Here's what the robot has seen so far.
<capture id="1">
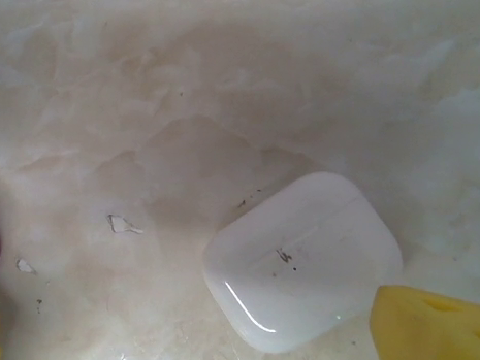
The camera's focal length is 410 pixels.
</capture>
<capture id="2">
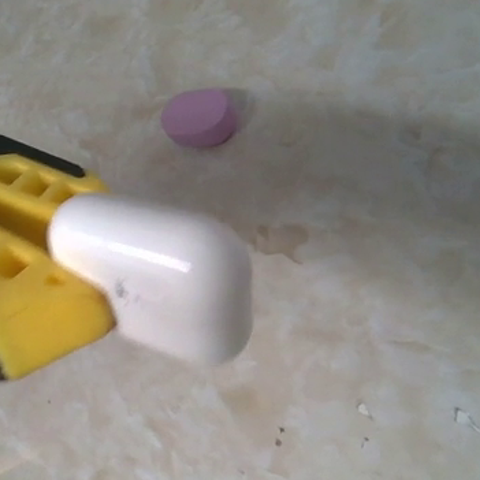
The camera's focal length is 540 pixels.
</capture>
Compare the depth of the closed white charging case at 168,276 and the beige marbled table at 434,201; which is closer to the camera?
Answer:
closed white charging case
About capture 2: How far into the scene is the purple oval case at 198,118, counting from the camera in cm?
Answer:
41.6
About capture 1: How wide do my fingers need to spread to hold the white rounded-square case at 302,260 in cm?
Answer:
5.8
